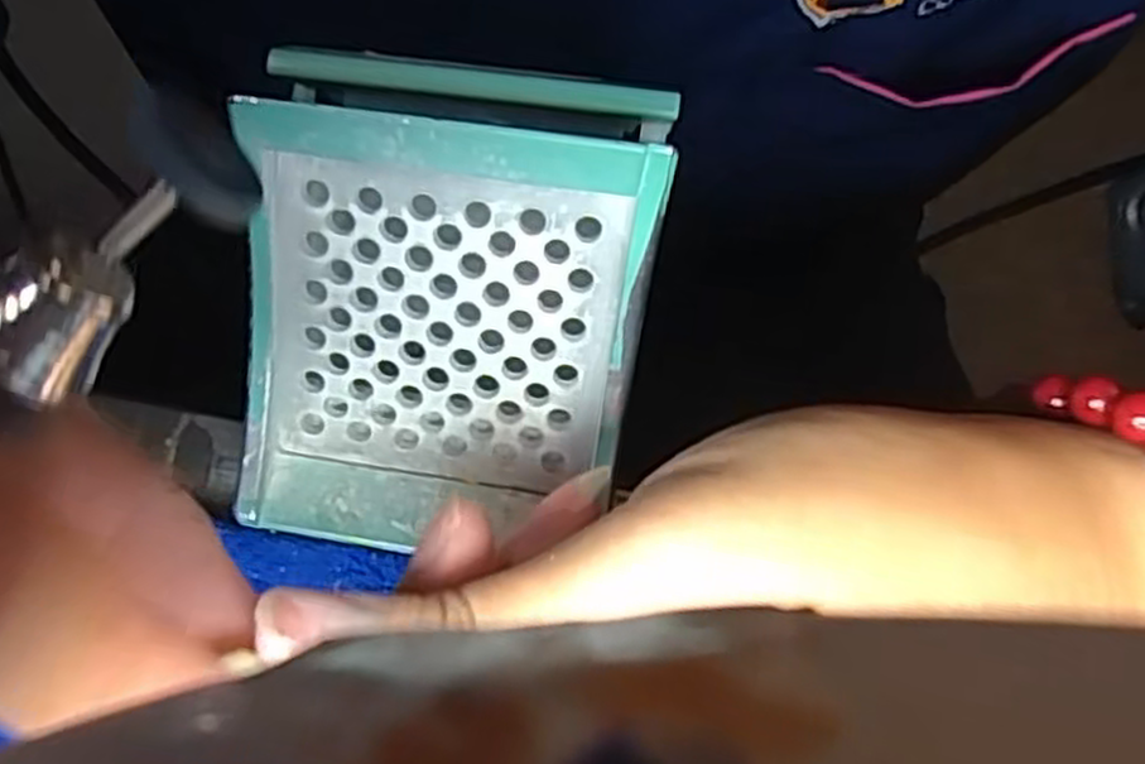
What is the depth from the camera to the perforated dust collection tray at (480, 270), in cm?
18.8
